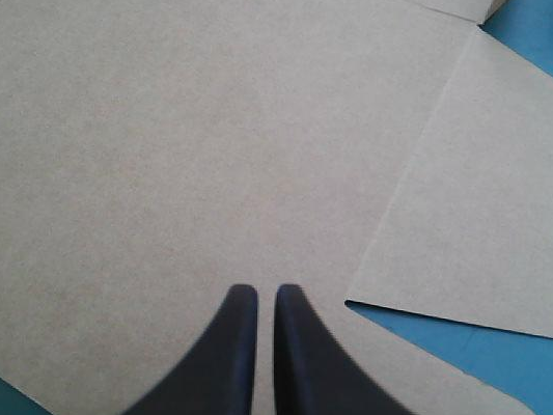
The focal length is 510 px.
How far apart, point to point, are point (371,315) and point (469,99)? Give it in metres. Answer: 0.131 metres
quick q: point (86,236) farther from cam than point (231,329)? Reply YES or NO. Answer: YES
Please tell me whether point (371,315) or point (326,98) is farther from the camera. Answer: point (326,98)
Say the depth of point (366,248). Give it in metres. Answer: 0.244 metres
Let me know the depth of point (469,99). Give it in metres. Answer: 0.278 metres
What's the range from the camera to point (17,158)? Give it in metres. Answer: 0.268 metres
